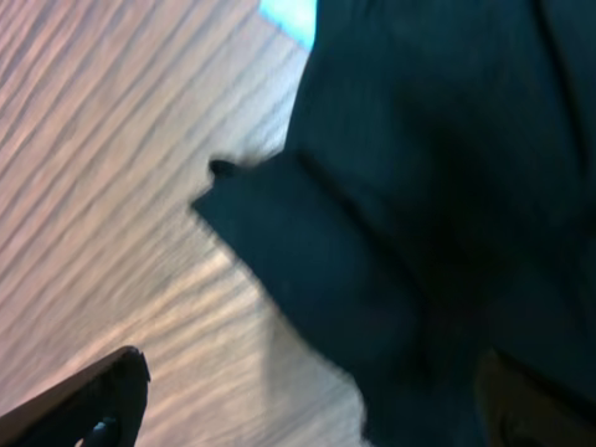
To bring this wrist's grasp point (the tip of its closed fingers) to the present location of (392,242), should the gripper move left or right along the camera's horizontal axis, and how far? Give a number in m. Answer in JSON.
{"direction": "right", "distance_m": 0.028}

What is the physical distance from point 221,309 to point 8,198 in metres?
0.11

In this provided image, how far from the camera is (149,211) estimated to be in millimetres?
166

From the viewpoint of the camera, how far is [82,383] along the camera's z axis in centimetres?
7.3

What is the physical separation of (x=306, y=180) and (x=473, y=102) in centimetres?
5.3

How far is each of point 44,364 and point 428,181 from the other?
7.62 inches

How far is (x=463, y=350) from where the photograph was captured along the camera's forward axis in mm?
133

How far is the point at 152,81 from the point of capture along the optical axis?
15.6 cm

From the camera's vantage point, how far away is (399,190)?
127mm

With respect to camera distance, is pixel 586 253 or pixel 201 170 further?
pixel 201 170

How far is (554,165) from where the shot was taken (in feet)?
0.34

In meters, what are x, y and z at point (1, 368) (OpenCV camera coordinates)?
(-0.146, 0.071, 0.202)

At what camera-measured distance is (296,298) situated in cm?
13.0

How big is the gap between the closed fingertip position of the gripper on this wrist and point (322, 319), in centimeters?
3.5

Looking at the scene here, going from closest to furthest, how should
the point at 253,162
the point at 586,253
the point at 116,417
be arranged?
the point at 116,417, the point at 586,253, the point at 253,162

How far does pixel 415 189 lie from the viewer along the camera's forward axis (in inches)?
4.95

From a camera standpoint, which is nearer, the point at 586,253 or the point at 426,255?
the point at 586,253

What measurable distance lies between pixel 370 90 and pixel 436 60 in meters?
0.02

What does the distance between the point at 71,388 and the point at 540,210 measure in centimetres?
11.9

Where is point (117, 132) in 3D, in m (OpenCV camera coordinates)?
(-0.073, -0.037, 0.164)

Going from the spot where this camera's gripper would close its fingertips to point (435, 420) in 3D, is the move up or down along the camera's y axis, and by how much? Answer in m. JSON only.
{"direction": "down", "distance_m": 0.035}

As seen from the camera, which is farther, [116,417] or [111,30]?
[111,30]

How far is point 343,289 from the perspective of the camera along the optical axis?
0.411 feet

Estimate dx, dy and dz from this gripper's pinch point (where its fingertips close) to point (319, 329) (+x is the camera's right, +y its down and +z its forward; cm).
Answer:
(0.4, 0.0, 3.6)

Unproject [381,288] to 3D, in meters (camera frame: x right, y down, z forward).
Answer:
(0.026, 0.020, 0.125)

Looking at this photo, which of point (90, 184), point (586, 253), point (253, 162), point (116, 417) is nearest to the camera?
point (116, 417)

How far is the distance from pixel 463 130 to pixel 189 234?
108mm
